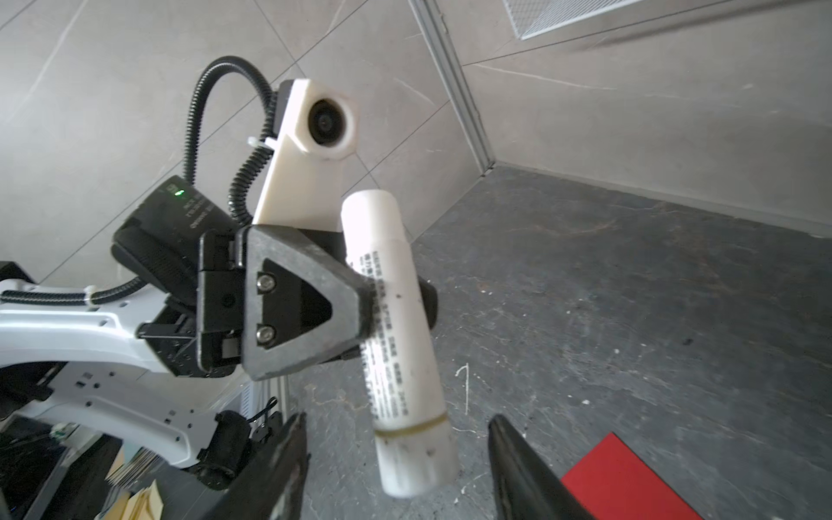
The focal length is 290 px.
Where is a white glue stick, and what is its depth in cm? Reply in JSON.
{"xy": [395, 337], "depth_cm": 9.2}
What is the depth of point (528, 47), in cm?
50.1
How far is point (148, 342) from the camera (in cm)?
23.6
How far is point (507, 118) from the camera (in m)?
0.658
